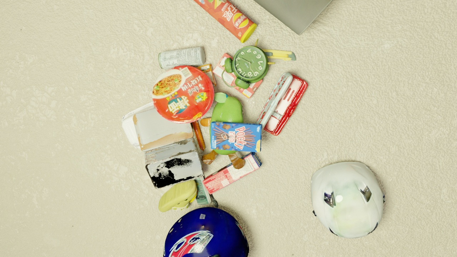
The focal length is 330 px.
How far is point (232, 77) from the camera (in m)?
1.05
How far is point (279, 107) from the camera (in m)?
0.97
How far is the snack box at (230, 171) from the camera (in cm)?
112.4
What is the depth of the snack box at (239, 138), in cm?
100.9
